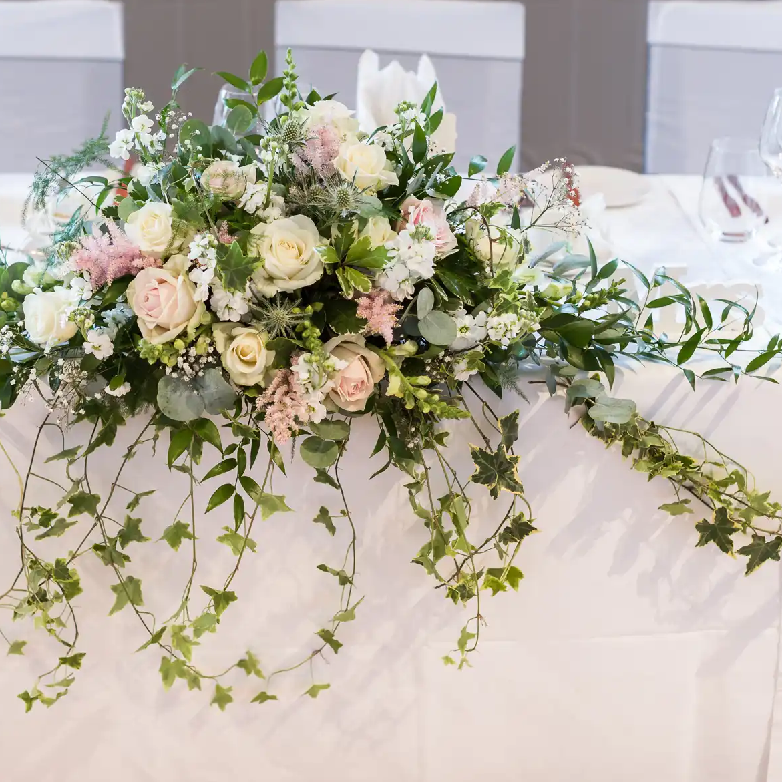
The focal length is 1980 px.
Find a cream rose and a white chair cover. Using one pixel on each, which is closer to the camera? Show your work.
Cream rose: pixel (163, 301), depth ≈ 177.6 cm
White chair cover: pixel (738, 66), depth ≈ 298.3 cm
Depths: 177.6 < 298.3
Closer: cream rose
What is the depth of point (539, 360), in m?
1.937
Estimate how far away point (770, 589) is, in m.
2.025
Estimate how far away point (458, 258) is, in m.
1.866
